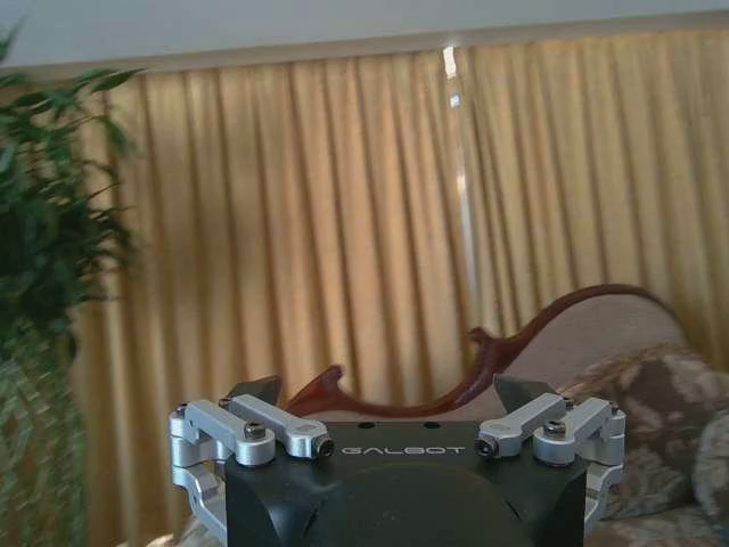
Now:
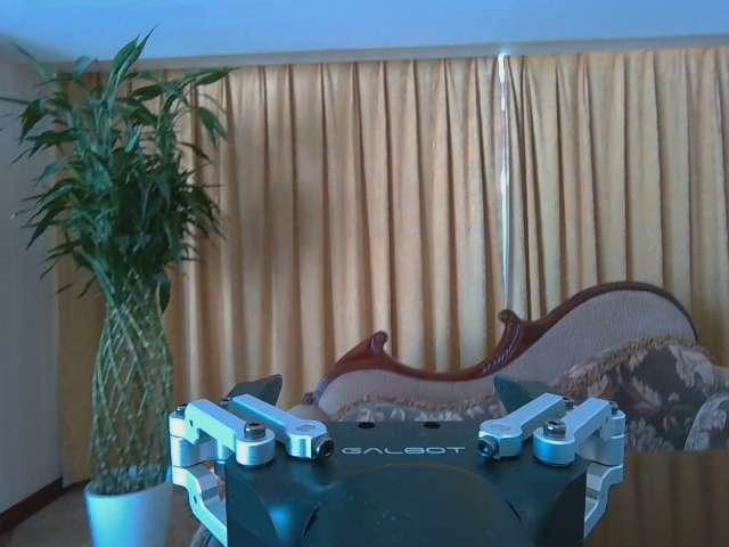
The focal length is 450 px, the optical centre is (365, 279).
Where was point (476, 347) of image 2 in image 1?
[450, 370]
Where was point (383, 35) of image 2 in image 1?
[314, 27]
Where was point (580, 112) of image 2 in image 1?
[537, 104]
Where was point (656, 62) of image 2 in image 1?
[611, 48]
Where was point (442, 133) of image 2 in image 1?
[391, 135]
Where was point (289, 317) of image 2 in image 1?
[234, 353]
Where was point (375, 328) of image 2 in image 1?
[332, 359]
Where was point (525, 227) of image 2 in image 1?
[490, 231]
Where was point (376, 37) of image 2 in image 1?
[306, 28]
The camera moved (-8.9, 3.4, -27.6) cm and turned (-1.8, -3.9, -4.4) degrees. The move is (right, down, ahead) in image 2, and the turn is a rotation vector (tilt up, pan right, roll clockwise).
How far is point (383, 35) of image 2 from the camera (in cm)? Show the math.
In image 1: (314, 27)
Lens distortion: small
Corrected for the turn = (314, 27) rotated by (1.8, 3.9, 4.4) degrees = (364, 7)
Parallax in y = 7 - 35 = -28 px
Pixels from centre = 7 - 279 = -272 px
Depth = (focal length * move down - pixels from centre * move ahead) / parallax = (450 * 3.4 - (-272) * (-27.6)) / (-28) = (1530 - 7507.2) / (-28) = -5977.2 / (-28) = 213.5 cm
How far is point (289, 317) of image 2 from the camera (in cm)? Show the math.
In image 1: (234, 353)
Lens distortion: small
Corrected for the turn = (234, 353) rotated by (1.8, 3.9, 4.4) degrees = (262, 329)
Parallax in x = 262 - 289 = -27 px
Pixels from centre = 262 - 365 = -103 px
Depth = (focal length * move right - pixels from centre * move ahead) / parallax = (450 * (-8.9) - (-103) * (-27.6)) / (-27) = (-4005 - 2842.8) / (-27) = -6847.8 / (-27) = 253.6 cm
